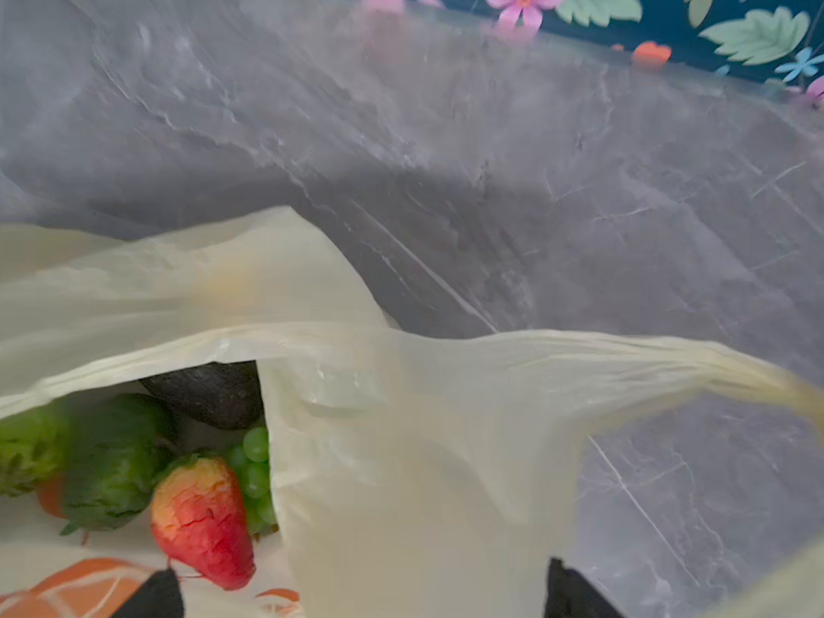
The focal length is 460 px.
Does the avocado seen at [207, 391] appear somewhere other than right of the photo's centre?
Yes
If the camera pans left, does the avocado seen at [207, 391] leave the frame later or earlier than whatever is at the centre right now?
Later
